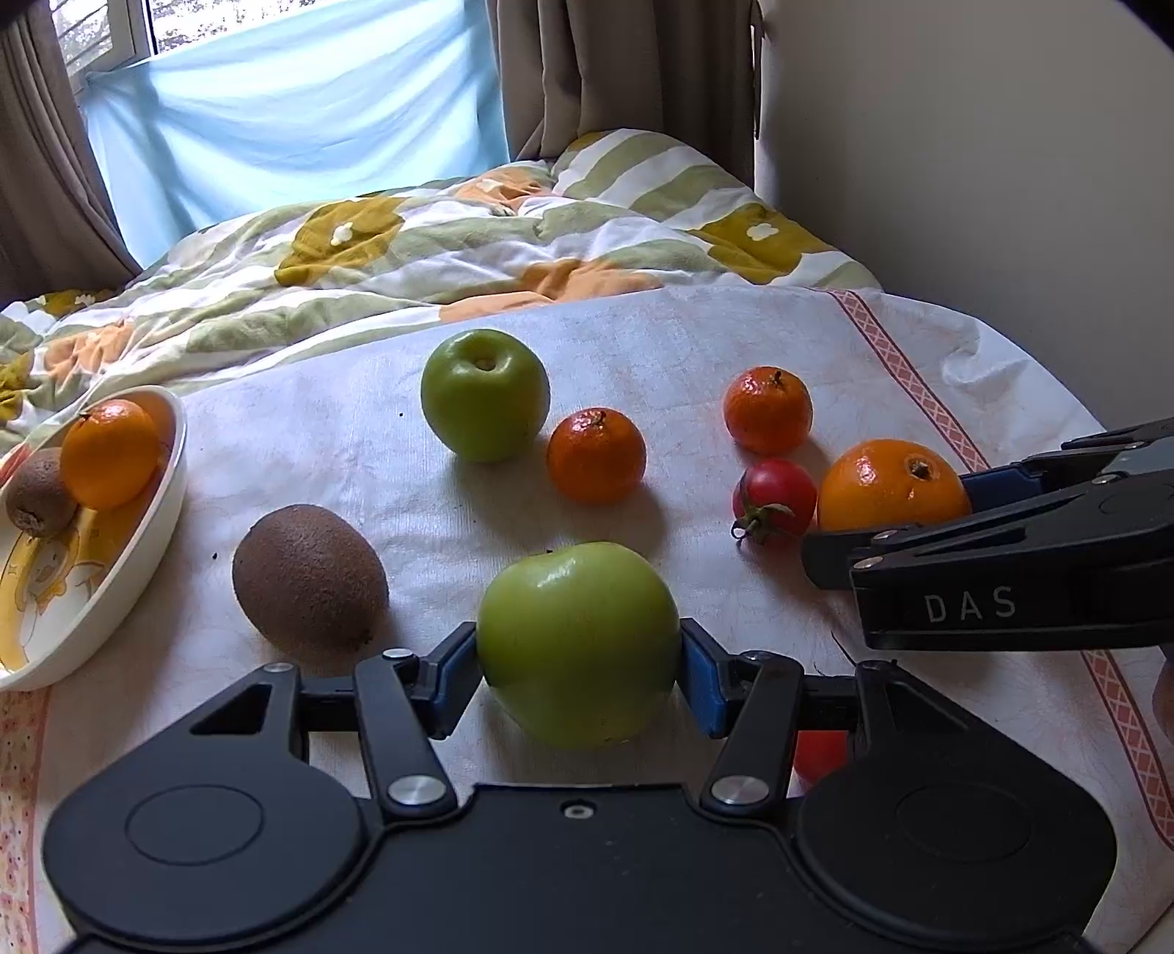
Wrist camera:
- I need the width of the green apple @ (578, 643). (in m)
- 0.049 meters.
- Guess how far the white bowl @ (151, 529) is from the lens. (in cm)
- 17.8 centimeters.
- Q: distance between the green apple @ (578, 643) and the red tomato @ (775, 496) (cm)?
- 10.1 centimeters.
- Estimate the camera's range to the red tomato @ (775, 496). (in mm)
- 182 millimeters.
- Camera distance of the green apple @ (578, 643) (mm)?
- 117 millimeters.
